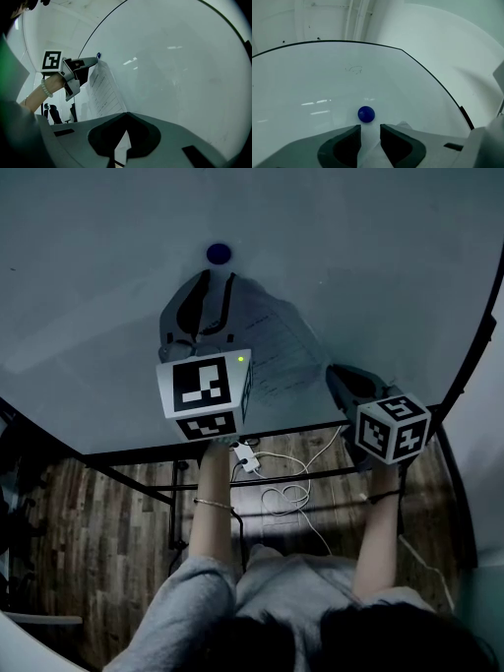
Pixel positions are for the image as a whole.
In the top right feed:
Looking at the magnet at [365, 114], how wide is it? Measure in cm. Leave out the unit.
2.8
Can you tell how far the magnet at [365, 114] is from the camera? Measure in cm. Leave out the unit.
12.0
